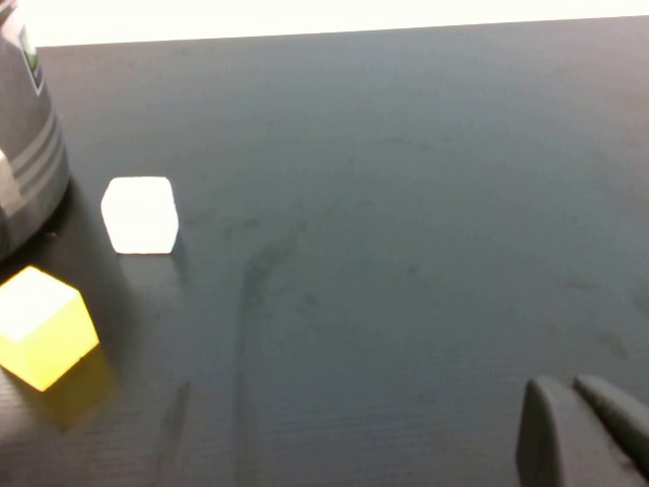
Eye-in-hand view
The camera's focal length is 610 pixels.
As the crow flies, the pot at column 25, row 152 to the spot at pixel column 643, row 459 is 0.32m.
Of the two, the spot at pixel column 349, row 208 and the spot at pixel column 604, row 437, the one nearest the camera is the spot at pixel column 604, row 437.
In camera coordinates, the spot at pixel column 362, row 193 has a depth of 0.38m.
